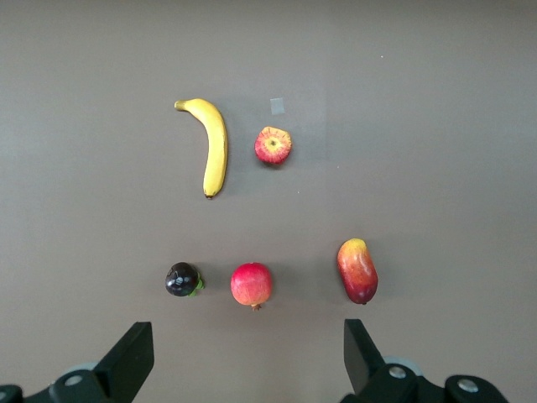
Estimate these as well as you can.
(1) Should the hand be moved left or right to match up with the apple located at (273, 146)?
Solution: right
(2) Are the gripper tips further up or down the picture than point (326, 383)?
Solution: up
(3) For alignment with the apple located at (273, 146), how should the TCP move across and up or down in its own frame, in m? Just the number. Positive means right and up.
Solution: 0.013, 0.128
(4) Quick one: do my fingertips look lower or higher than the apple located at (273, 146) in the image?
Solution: lower
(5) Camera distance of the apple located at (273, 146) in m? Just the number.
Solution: 0.558
